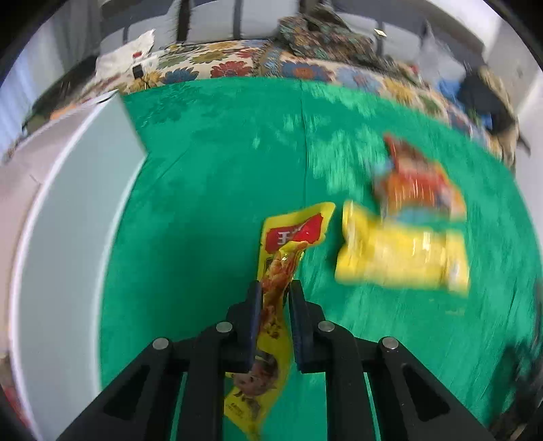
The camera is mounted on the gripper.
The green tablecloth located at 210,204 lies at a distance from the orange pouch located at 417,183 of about 23.0 cm.
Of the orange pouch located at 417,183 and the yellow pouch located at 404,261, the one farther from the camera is the orange pouch.
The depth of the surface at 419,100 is 50.7 cm.
